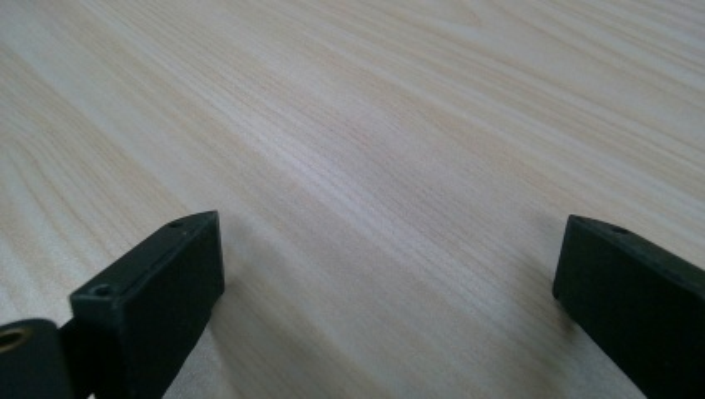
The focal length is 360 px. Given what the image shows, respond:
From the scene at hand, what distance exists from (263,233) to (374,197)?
1.38 inches

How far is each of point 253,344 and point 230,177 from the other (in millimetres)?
52

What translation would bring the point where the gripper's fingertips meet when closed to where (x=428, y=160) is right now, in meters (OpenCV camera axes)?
(0.016, -0.019, 0.005)

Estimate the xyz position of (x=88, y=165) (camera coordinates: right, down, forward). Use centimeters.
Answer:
(-8.5, -1.1, 11.7)

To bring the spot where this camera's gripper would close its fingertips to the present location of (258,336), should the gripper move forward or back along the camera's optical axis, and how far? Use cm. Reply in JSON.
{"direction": "back", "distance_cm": 1.9}

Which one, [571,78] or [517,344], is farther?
[571,78]

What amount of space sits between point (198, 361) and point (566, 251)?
0.300 feet

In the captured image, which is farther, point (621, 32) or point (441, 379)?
point (621, 32)

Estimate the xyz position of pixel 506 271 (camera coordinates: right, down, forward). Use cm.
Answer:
(4.3, 2.0, 10.1)

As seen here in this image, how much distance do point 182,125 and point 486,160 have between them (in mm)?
103

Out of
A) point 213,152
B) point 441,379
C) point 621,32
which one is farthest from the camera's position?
point 621,32

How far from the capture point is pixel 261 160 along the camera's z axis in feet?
0.386

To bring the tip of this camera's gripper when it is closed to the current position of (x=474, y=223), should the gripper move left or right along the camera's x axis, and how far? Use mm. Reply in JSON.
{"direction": "right", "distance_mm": 28}

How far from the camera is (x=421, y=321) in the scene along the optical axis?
3.72 inches

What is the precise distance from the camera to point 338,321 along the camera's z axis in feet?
0.310

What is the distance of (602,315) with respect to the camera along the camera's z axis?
0.071 metres

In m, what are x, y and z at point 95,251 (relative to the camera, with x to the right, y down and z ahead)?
(-0.074, 0.015, 0.103)

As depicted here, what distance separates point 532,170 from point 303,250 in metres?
0.077

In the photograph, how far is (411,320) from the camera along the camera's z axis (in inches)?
3.73

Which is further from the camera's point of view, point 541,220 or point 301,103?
point 301,103

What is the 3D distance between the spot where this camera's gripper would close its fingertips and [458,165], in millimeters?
31

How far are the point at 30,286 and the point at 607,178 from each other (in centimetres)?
17.3

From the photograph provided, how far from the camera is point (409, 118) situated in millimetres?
126

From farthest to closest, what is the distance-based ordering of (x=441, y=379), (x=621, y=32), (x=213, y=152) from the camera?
(x=621, y=32) > (x=213, y=152) > (x=441, y=379)

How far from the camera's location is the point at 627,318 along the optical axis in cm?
6.5

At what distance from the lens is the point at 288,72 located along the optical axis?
0.136 metres

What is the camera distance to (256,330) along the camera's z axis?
94mm
